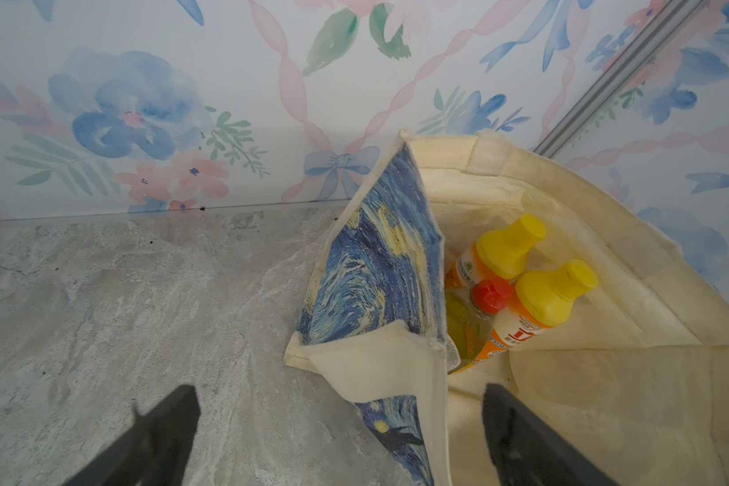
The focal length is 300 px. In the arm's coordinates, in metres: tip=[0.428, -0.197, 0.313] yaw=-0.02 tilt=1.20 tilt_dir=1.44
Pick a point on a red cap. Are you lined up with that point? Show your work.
Red cap: at (491, 293)
Going straight down, the gripper lands at: (261, 472)
Offset right in the picture ≈ 0.175 m
Offset up in the picture ≈ 0.117 m
Picture right, in the arm's axes = (cos(yaw), sin(yaw)) = (cos(-0.02), sin(-0.02)) = (1.000, -0.020)
Picture up, in the arm's axes = (-sin(yaw), cos(yaw)) = (0.020, 1.000)
Move = offset right × picture right + offset up × picture up = 0.175 × (1.000, -0.020) + 0.117 × (0.020, 1.000) = (0.177, 0.114) m
Target = tip + move = (0.428, -0.197) + (0.177, 0.114) = (0.605, -0.083) m
Distance to move = √(0.177² + 0.114²) = 0.211 m
Lined up (within 0.02 m)? 0.211 ≥ 0.02, so no
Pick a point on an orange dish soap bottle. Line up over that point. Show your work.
Orange dish soap bottle: at (539, 307)
Going straight down, the gripper lands at: (261, 472)
Offset right in the picture ≈ 0.230 m
Offset up in the picture ≈ 0.112 m
Picture right, in the arm's axes = (cos(yaw), sin(yaw)) = (cos(-0.02), sin(-0.02)) = (1.000, -0.020)
Picture up, in the arm's axes = (-sin(yaw), cos(yaw)) = (0.020, 1.000)
Move = offset right × picture right + offset up × picture up = 0.230 × (1.000, -0.020) + 0.112 × (0.020, 1.000) = (0.232, 0.107) m
Target = tip + move = (0.428, -0.197) + (0.232, 0.107) = (0.660, -0.090) m
Distance to move = √(0.232² + 0.107²) = 0.255 m
Lined up before the move (within 0.02 m)? 0.255 ≥ 0.02, so no
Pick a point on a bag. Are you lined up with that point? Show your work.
Bag: at (642, 382)
Going straight down, the gripper lands at: (261, 472)
Offset right in the picture ≈ 0.341 m
Offset up in the picture ≈ 0.061 m
Picture right, in the arm's axes = (cos(yaw), sin(yaw)) = (cos(-0.02), sin(-0.02)) = (1.000, -0.020)
Picture up, in the arm's axes = (-sin(yaw), cos(yaw)) = (0.020, 1.000)
Move = offset right × picture right + offset up × picture up = 0.341 × (1.000, -0.020) + 0.061 × (0.020, 1.000) = (0.342, 0.054) m
Target = tip + move = (0.428, -0.197) + (0.342, 0.054) = (0.770, -0.143) m
Distance to move = √(0.342² + 0.054²) = 0.346 m
Lined up (within 0.02 m)? 0.346 ≥ 0.02, so no
